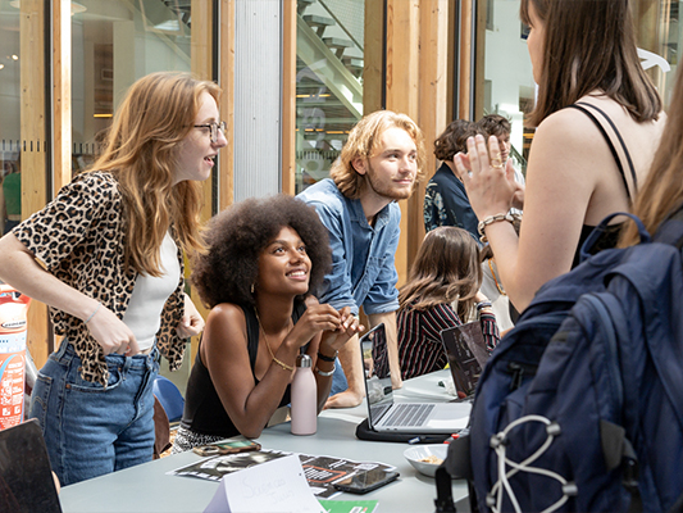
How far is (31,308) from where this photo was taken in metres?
3.63

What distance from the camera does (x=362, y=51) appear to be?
19.1 feet

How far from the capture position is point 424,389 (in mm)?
2716

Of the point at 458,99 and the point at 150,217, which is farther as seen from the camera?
the point at 458,99

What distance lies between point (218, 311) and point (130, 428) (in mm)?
420

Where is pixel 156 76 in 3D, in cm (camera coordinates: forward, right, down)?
(216, -55, -54)

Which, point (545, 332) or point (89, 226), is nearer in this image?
point (545, 332)

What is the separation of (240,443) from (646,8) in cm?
486

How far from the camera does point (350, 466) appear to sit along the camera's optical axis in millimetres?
1782

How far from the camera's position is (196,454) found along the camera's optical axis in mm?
1869

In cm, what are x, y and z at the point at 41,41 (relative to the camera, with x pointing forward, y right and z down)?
(361, -149, -107)

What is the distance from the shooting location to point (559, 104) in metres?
1.43

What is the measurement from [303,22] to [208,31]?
0.88 meters

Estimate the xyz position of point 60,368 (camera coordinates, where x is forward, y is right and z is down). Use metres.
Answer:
(2.00, -0.77, 0.31)

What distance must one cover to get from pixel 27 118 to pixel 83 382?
6.83 feet

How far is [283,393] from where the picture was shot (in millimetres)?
2136

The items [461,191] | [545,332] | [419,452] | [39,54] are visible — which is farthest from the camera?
[461,191]

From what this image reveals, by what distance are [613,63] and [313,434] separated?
1296 millimetres

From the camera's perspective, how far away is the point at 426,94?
6.01 metres

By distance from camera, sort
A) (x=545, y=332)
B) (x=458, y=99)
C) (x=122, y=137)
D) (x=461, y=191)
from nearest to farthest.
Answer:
(x=545, y=332) → (x=122, y=137) → (x=461, y=191) → (x=458, y=99)

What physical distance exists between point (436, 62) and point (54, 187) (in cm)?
344

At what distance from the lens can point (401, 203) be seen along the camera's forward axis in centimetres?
580

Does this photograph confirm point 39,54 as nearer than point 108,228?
No
